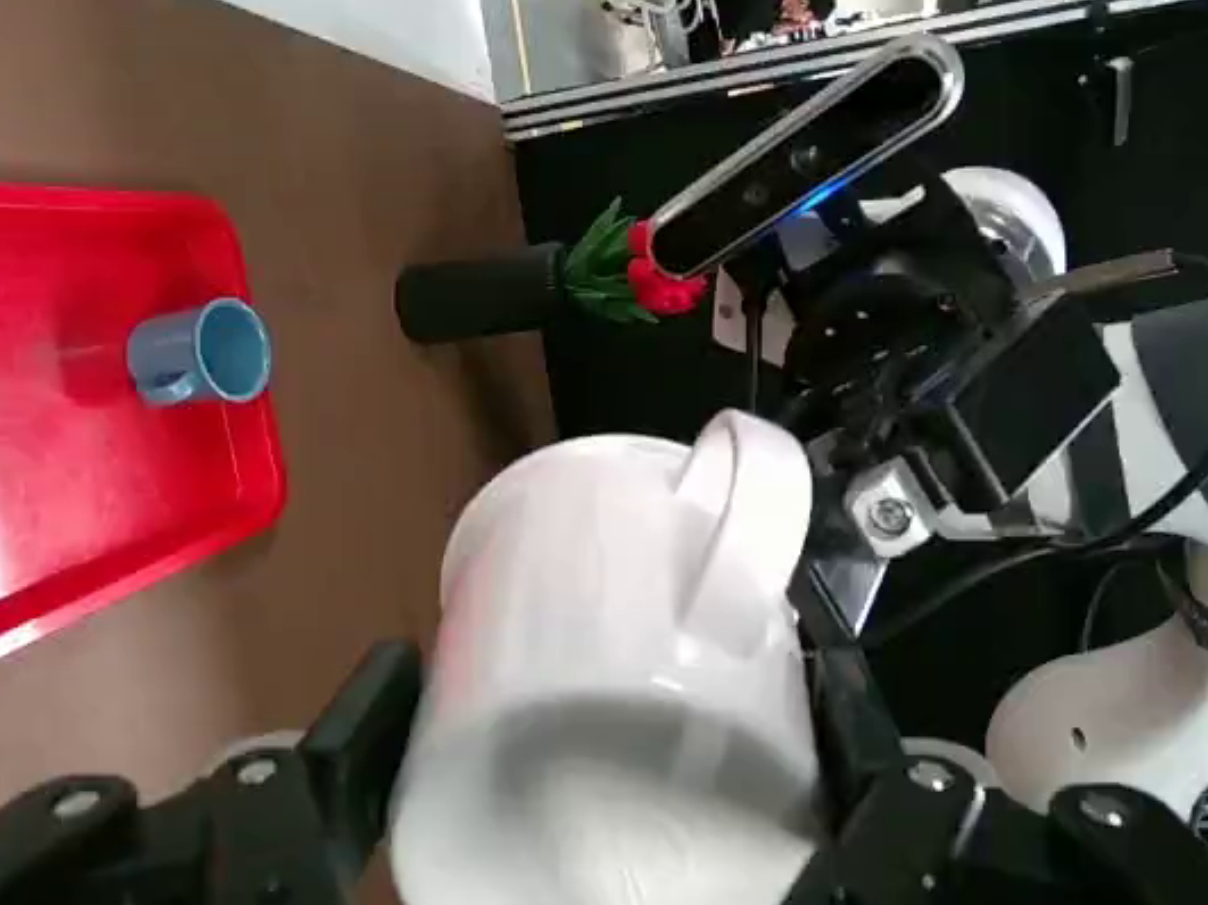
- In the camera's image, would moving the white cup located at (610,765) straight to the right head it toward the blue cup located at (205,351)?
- no
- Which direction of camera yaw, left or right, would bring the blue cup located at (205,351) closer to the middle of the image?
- left
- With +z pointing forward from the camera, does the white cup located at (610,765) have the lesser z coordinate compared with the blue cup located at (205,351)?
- yes
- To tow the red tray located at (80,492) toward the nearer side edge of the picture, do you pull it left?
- yes
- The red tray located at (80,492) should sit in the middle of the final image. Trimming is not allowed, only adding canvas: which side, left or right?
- left
